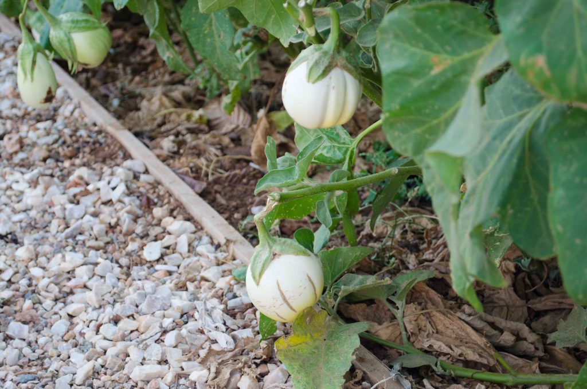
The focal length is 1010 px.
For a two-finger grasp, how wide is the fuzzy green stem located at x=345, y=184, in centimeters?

roughly 0.7cm

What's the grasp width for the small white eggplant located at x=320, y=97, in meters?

I'd put it at 0.062m.

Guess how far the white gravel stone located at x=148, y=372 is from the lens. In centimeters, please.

The depth is 99.4cm.

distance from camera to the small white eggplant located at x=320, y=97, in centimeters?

Around 78.7cm.

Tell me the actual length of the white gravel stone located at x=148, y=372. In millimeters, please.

38mm or so.

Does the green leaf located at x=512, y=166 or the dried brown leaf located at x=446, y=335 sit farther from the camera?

The dried brown leaf is farther.

